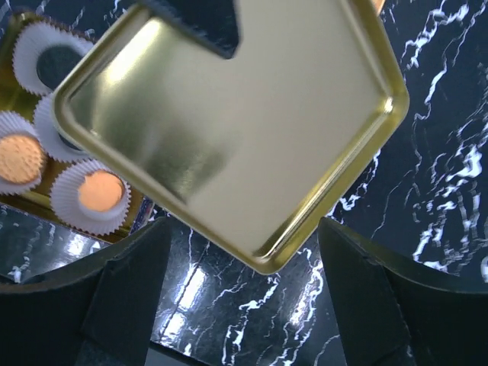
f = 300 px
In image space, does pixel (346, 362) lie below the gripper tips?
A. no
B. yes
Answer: B
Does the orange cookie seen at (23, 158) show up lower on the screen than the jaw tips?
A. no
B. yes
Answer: A
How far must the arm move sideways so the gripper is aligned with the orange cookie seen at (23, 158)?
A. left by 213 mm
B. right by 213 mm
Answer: A
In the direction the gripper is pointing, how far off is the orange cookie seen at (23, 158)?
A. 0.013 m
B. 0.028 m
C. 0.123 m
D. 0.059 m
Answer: C
